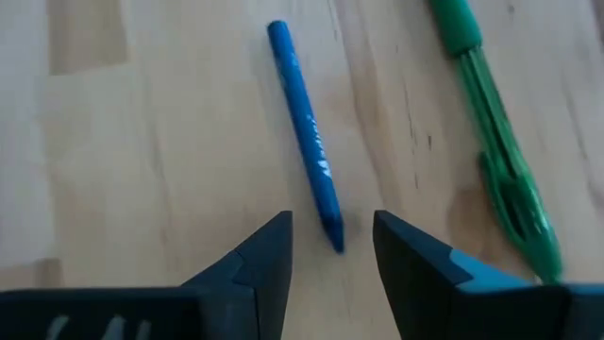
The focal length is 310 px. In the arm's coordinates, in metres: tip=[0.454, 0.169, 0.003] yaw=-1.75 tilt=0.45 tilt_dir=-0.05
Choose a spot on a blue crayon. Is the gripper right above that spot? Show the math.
Blue crayon: pixel (304, 134)
Going straight down, the gripper lands at: (337, 222)
Error right in the image: about -0.012 m
Error up in the image: about 0.031 m
Image right, in the arm's axes = (cos(yaw), sin(yaw)) = (cos(-1.75), sin(-1.75)) = (-0.178, -0.984)
Image up, in the arm's axes = (-sin(yaw), cos(yaw)) = (0.984, -0.178)
Move = error right * image right + error up * image up = -0.012 * (-0.178, -0.984) + 0.031 * (0.984, -0.178) = (0.033, 0.006) m
New position = tip + move = (0.454, 0.169) + (0.033, 0.006) = (0.487, 0.175) m
Length of the move = sqrt(0.033^2 + 0.006^2) = 0.034 m
Lined up (within 0.02 m)? 0.034 >= 0.02, so no
